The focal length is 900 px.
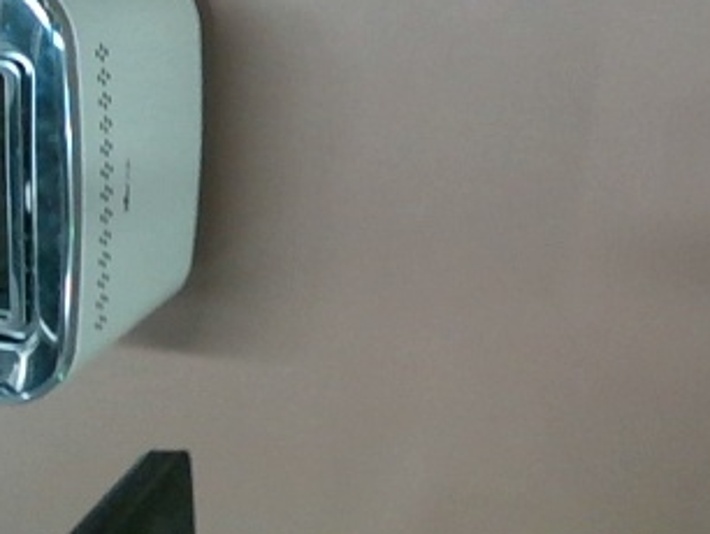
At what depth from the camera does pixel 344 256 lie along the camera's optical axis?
2.205ft

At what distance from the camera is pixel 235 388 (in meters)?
0.731

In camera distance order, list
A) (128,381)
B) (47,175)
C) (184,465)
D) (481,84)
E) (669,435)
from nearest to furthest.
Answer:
(184,465) < (47,175) < (481,84) < (669,435) < (128,381)

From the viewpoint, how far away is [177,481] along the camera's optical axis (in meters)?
0.157

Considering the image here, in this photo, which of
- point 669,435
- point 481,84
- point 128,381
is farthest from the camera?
point 128,381

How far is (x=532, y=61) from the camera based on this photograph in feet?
1.939

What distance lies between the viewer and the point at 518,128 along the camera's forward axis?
60.8 cm

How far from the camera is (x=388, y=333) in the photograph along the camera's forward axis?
68.3cm

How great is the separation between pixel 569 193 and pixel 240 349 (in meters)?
0.279

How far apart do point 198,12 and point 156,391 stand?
11.64 inches

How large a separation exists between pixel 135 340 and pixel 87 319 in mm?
188

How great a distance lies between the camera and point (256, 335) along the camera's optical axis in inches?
28.00

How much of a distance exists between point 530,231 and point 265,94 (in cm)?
21.1

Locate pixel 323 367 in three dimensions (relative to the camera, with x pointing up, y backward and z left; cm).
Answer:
(-7.5, -70.6, 2.1)

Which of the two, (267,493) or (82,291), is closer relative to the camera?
(82,291)

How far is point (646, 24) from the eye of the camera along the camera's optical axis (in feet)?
1.848

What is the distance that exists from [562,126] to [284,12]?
20.8cm

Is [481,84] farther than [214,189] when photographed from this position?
No

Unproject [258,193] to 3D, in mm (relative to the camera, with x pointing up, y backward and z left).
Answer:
(54, -673, 68)

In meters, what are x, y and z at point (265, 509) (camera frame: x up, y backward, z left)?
(-0.190, -0.760, 0.067)

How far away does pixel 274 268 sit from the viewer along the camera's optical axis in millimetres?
689

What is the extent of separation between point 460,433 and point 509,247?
15.3 cm
